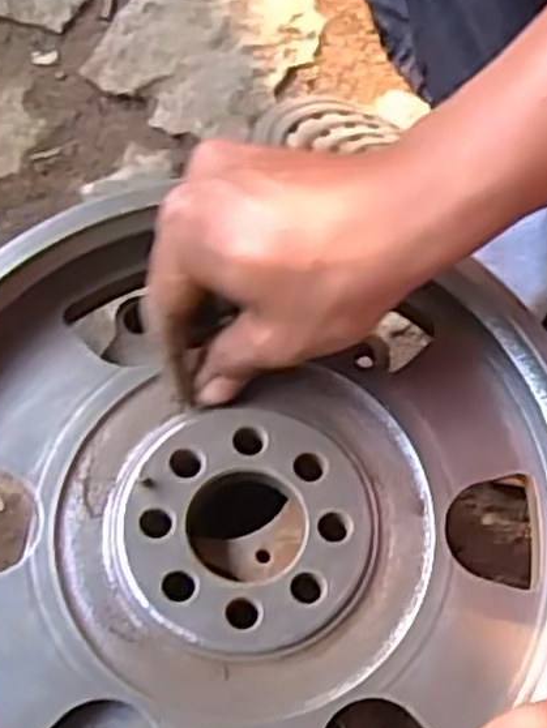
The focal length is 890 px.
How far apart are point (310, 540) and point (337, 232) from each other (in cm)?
13.7

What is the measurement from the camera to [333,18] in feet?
2.643

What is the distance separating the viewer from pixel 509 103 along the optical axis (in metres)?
0.302

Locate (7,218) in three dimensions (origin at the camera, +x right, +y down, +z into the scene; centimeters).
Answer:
(-21.1, -11.3, 76.7)

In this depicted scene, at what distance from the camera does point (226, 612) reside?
372 mm

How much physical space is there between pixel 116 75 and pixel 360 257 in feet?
1.737

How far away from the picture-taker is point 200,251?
1.119ft

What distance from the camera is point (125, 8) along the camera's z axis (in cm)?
81.0

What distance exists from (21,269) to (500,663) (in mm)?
269

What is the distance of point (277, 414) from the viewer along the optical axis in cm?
40.5

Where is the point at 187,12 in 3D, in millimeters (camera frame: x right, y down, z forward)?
(-67, -287, 795)

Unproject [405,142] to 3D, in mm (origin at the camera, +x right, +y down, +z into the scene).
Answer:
(49, -79, 332)

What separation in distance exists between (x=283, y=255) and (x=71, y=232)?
123 millimetres

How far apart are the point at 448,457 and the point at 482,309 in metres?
0.069

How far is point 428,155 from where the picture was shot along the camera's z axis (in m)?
0.321

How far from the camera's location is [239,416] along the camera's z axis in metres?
0.403

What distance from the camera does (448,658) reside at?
0.369 meters

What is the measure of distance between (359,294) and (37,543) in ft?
0.579
